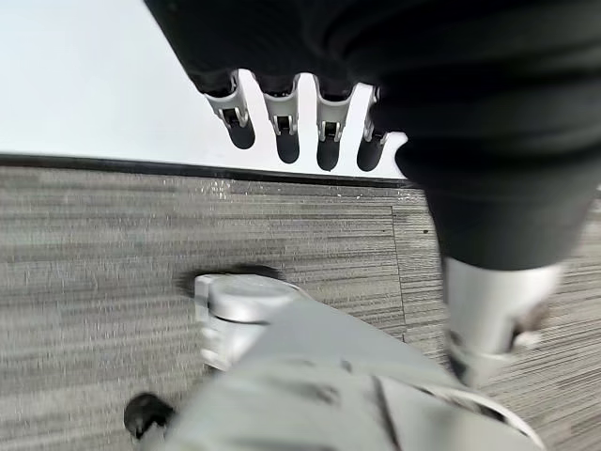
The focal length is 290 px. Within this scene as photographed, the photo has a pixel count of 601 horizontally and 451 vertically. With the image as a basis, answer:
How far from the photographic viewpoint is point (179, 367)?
54.0 cm

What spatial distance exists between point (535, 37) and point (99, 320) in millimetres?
637

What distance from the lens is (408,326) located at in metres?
0.70

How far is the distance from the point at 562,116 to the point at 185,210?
60.3 centimetres

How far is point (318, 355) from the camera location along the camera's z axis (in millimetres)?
214

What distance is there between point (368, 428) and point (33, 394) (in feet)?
1.93

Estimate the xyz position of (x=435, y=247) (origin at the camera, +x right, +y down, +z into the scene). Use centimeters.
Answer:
(33.2, 1.8, 75.9)

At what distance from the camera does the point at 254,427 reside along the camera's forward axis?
6.28 inches

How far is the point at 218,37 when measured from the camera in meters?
0.06

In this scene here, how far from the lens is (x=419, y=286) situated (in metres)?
0.73

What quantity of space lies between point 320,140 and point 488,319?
12.8cm

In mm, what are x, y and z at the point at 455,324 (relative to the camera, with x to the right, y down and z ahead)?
(43, 24, 85)

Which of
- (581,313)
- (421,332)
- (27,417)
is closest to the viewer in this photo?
(27,417)

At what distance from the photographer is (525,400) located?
30.58 inches

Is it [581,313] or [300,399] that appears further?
[581,313]

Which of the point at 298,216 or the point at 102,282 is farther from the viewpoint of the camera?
the point at 298,216

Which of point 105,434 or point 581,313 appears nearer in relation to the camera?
point 105,434

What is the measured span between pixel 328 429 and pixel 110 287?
513mm

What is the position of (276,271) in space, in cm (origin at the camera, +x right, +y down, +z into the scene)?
(-6.4, 6.4, 61.7)

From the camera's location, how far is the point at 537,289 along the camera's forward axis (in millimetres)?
67

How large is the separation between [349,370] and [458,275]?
145 millimetres

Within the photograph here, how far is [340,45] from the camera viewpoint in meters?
0.05

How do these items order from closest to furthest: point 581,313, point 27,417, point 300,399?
1. point 300,399
2. point 27,417
3. point 581,313
